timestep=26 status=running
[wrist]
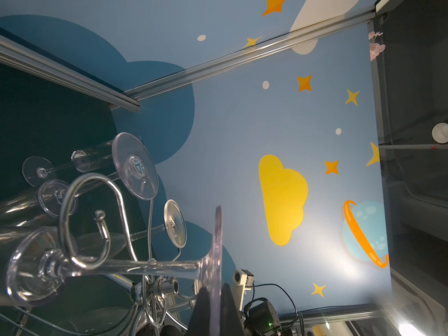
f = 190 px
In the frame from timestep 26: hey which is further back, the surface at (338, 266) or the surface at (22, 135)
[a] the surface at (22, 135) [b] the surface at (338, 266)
[b] the surface at (338, 266)
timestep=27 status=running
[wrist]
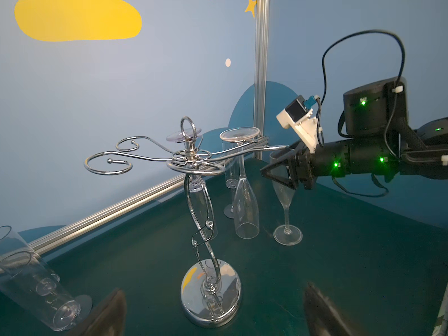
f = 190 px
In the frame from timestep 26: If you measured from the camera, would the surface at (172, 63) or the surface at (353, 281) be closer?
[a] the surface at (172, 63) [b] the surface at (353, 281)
[a] the surface at (172, 63)
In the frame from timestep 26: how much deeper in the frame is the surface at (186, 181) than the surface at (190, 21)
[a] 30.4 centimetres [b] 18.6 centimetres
[a] 30.4 centimetres
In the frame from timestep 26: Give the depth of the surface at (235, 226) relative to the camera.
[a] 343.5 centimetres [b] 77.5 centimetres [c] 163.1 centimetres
[b] 77.5 centimetres
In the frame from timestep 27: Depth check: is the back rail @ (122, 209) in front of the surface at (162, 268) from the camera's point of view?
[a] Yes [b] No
[b] No
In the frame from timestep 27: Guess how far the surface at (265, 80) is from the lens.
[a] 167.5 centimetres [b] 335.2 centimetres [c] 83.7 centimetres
[c] 83.7 centimetres
